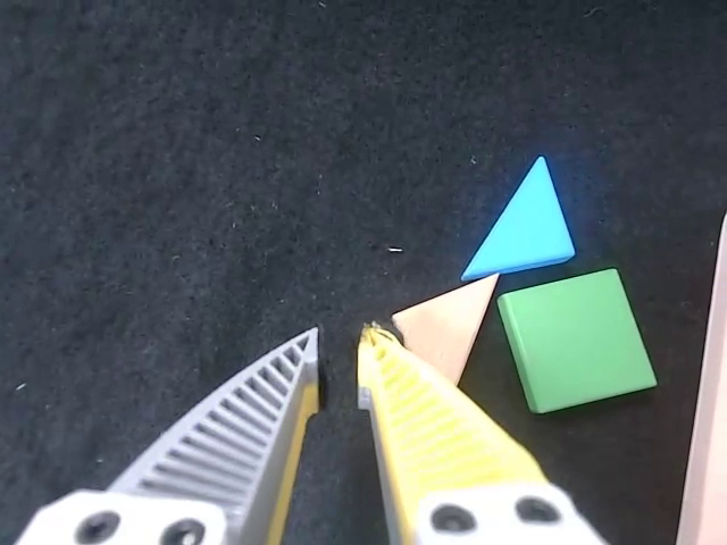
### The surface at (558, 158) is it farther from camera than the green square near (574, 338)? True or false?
true

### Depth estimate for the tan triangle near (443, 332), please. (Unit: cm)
Its depth is about 14.7 cm.

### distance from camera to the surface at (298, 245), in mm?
Maybe 161 mm.

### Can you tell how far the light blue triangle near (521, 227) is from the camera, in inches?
Somewhere near 6.0 in.

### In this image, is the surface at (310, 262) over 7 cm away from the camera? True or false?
true

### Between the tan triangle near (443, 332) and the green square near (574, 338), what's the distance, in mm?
It comes to 36 mm.

